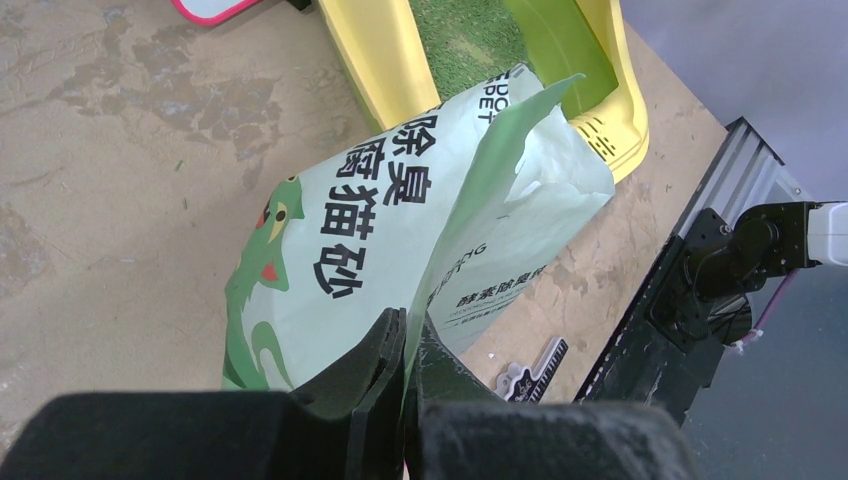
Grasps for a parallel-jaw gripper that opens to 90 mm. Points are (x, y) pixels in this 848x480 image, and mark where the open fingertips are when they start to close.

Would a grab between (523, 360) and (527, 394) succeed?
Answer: Yes

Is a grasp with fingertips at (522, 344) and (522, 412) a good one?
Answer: Yes

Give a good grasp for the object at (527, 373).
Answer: [[521, 356], [524, 398]]

